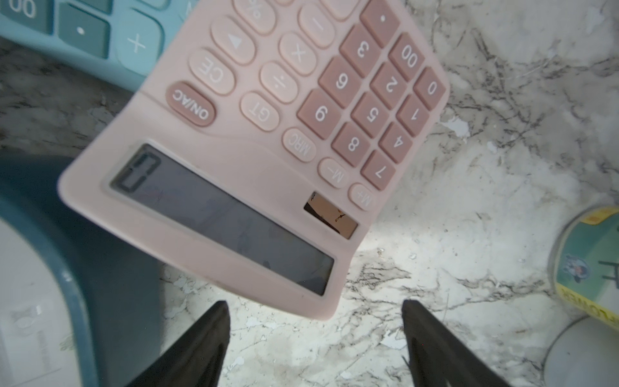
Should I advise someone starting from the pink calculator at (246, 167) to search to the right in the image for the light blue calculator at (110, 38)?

No

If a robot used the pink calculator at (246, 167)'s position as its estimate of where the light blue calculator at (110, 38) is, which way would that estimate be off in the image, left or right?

Right

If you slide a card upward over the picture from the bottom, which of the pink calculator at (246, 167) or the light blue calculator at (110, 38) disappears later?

The light blue calculator

